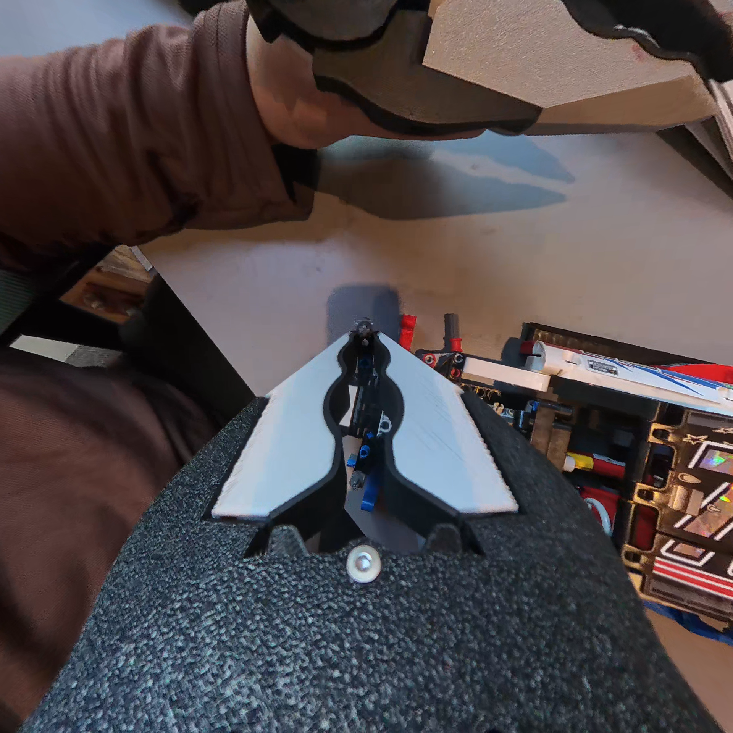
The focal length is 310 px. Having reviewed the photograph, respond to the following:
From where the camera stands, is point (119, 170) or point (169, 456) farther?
point (169, 456)

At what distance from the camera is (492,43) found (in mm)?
91

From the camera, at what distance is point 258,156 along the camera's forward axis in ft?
0.570

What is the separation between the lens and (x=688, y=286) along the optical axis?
0.175 m

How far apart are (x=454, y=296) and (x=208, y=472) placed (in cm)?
17.1

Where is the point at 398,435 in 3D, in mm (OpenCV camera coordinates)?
(9, 18, 82)

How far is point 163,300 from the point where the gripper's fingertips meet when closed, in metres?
0.279

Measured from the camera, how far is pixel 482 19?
0.090 m

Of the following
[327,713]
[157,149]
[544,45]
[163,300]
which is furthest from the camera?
[163,300]

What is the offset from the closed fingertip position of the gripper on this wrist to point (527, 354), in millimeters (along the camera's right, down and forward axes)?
(99, 7, 35)

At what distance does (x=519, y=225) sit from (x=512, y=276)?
3.2 centimetres

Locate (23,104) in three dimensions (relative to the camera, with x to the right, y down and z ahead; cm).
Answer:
(-18.2, -13.9, 16.3)

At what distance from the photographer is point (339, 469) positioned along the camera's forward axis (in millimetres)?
73

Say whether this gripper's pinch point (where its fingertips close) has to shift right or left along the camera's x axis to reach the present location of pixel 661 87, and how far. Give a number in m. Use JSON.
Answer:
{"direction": "right", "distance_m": 0.091}

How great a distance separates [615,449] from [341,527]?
17.6 cm

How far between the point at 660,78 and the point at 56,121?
0.268 m

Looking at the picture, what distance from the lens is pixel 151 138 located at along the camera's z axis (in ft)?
0.548

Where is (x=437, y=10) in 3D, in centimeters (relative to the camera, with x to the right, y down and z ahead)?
(2.1, -10.3, 8.9)

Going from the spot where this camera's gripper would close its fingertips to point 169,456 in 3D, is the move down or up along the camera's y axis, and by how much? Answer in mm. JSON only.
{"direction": "down", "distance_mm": 86}

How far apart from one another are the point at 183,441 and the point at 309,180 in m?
0.231

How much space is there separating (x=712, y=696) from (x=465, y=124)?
315mm

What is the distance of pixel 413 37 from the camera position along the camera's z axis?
91mm

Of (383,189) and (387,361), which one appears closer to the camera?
(387,361)

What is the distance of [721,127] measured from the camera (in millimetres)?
154

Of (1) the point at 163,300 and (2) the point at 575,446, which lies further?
(1) the point at 163,300

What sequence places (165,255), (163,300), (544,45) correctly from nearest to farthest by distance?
(544,45) → (165,255) → (163,300)

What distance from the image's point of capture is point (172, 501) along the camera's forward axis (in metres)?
0.065
